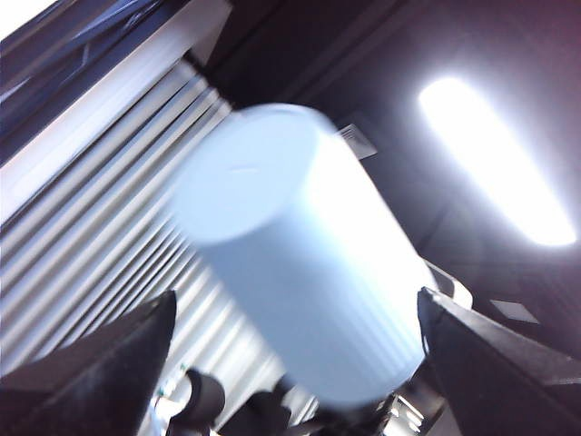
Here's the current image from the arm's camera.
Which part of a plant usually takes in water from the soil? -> The roots
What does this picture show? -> It shows a blurry, pale, cylinder-like object close to the camera between dark gripper fingers, with a bright ceiling light behind it.
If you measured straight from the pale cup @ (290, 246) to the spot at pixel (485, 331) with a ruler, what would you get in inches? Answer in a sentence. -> My estimate is 2.7 inches.
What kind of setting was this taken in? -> It looks like an indoor space with a dark ceiling and a ribbed, light-coloured wall.
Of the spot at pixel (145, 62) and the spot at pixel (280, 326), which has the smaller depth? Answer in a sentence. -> I'd say the spot at pixel (280, 326).
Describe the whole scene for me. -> A pale, smooth, rounded object with a flat end is held up close to the camera, between dark gripper fingers at the sides. Behind it are a ribbed light-coloured wall and a dark ceiling with a bright light. The view is tilted, and the closest object is blurry.
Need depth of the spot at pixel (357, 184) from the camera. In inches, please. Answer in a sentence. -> Its depth is about 6.4 inches.
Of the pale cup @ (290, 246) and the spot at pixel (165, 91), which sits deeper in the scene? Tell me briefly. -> The spot at pixel (165, 91), I'd say.
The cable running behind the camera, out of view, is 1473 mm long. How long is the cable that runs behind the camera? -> The cable is 1473 mm long.
